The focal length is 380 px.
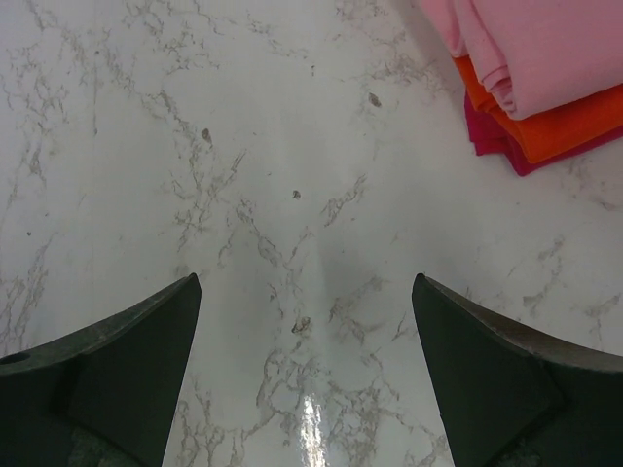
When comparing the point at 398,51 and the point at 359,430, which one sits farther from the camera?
the point at 398,51

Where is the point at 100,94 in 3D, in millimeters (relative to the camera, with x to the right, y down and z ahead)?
(-192, -128, 346)

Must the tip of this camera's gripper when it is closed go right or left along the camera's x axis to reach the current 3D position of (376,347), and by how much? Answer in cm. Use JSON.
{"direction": "right", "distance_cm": 3.8}

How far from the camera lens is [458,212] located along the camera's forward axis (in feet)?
0.692

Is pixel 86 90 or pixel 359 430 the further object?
pixel 86 90

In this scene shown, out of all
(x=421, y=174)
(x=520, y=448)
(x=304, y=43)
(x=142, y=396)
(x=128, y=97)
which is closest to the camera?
(x=520, y=448)

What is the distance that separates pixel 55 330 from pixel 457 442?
0.969 ft

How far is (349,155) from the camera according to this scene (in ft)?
0.799

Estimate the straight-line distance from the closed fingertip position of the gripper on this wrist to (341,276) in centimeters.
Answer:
7.7

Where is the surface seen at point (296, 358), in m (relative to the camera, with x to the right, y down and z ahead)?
(-0.008, 0.071, 0.219)

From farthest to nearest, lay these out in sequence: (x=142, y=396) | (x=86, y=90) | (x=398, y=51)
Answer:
(x=86, y=90) > (x=398, y=51) > (x=142, y=396)

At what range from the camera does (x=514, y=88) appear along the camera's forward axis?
0.501ft

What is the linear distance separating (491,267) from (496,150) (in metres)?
0.065

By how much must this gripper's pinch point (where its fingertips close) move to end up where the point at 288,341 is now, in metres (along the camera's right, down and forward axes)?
(-0.011, 0.042, 0.074)

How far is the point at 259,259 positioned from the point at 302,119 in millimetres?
101

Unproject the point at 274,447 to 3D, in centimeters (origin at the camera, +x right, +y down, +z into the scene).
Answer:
(-1.9, 11.8, 20.9)

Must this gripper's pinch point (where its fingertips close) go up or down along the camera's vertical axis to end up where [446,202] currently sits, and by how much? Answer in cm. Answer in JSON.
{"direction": "up", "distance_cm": 3.9}

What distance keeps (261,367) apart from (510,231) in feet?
0.520

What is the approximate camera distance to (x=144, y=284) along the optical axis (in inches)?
10.62

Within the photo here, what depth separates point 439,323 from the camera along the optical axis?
0.122 metres

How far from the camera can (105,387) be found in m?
0.082

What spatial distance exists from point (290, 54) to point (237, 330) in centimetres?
20.2

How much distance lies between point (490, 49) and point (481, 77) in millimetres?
12

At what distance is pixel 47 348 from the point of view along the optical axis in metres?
0.082

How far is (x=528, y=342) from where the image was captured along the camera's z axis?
83 millimetres

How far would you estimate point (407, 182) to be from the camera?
226mm
